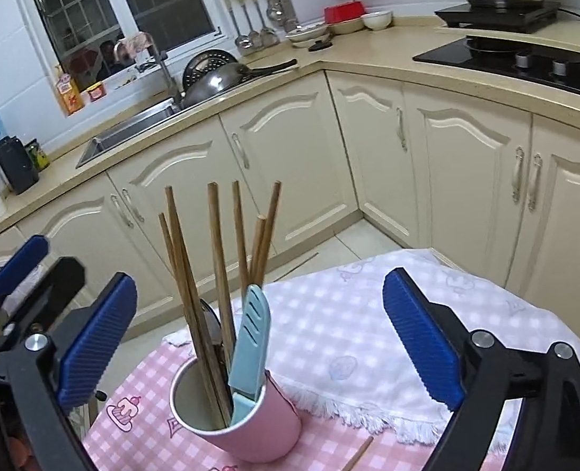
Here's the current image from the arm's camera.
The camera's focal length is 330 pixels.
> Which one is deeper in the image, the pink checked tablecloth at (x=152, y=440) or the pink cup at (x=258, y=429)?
The farther one is the pink checked tablecloth.
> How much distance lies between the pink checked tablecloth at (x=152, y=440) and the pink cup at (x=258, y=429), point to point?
Close to 0.178 m.
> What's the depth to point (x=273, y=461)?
Maybe 0.261 m.
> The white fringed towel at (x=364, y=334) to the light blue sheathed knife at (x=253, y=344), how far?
My estimate is 0.174 m.
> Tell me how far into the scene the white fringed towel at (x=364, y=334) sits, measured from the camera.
The depth is 0.346 m.
